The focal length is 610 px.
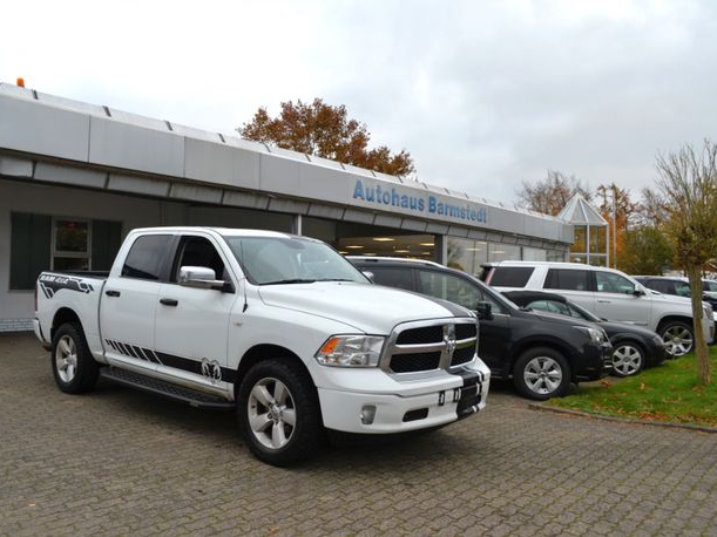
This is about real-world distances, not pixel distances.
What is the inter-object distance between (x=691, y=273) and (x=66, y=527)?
8.03m

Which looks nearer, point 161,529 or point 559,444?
point 161,529

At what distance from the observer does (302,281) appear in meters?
5.43

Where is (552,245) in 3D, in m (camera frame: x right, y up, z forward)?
(9.31, 1.10, 29.63)

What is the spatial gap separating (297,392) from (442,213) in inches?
681

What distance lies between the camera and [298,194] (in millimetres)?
15467

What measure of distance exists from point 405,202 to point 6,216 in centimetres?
1099

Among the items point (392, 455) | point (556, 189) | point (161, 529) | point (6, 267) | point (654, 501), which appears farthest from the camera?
point (556, 189)

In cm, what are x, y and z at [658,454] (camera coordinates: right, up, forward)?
(272, -168, 558)

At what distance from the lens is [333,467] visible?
4807 millimetres

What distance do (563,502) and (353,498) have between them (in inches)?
57.0

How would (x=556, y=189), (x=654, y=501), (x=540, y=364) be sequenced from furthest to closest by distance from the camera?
(x=556, y=189) > (x=540, y=364) > (x=654, y=501)

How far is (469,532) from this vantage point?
12.1 feet

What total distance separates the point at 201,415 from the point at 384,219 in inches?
516

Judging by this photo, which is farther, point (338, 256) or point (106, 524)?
point (338, 256)

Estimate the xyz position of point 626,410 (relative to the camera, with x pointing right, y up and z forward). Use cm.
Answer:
(316, -169, 729)

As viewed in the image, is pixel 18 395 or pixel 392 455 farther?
pixel 18 395

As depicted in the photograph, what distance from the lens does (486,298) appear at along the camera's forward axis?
28.0ft

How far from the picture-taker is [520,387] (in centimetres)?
813

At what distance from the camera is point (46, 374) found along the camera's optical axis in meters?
8.61

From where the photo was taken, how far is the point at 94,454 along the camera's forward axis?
5001mm

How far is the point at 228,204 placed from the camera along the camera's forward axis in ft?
46.8

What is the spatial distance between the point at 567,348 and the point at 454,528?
4.75 m
